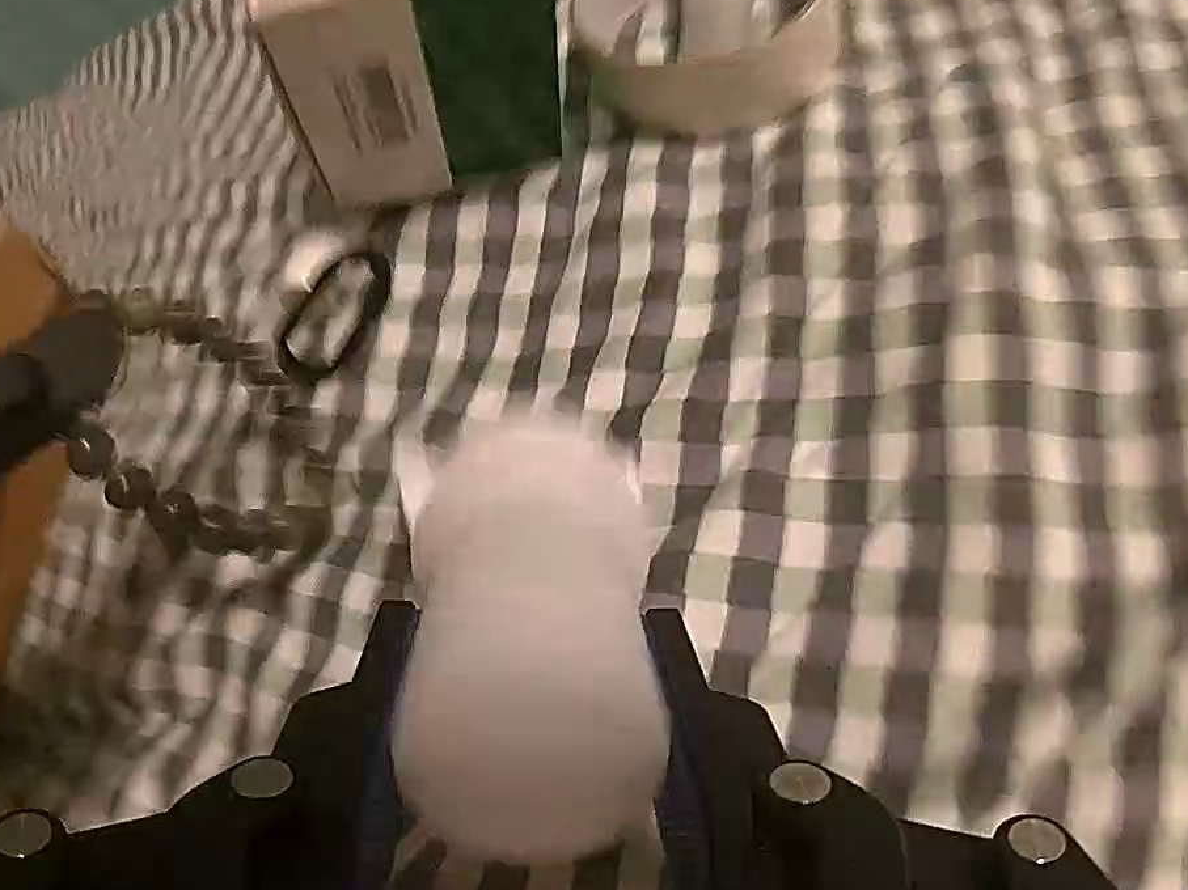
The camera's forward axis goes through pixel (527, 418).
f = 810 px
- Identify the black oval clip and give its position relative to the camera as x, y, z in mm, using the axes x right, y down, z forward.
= [-73, -15, 248]
